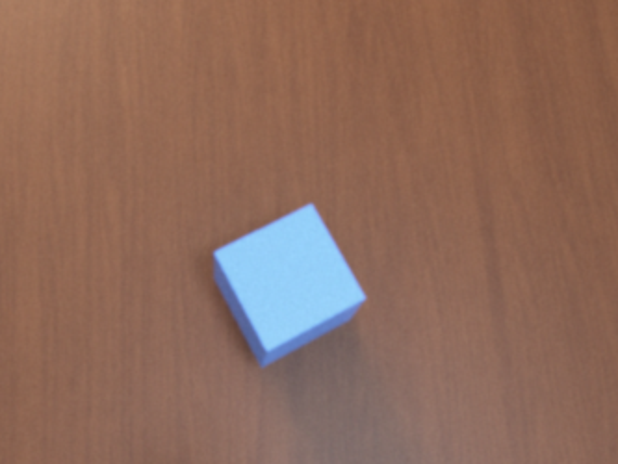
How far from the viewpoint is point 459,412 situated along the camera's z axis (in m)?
0.391

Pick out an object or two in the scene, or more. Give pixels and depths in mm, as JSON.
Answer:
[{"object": "cube", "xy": [286, 284], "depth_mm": 353}]

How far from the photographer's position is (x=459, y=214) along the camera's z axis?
420 mm

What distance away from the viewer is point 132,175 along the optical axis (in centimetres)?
40.8

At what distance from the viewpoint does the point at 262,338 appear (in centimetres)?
34.5

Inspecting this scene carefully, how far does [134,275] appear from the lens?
395mm

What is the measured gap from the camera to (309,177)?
0.417 meters

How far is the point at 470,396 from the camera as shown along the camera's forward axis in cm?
39.4

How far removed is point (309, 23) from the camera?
0.442 m
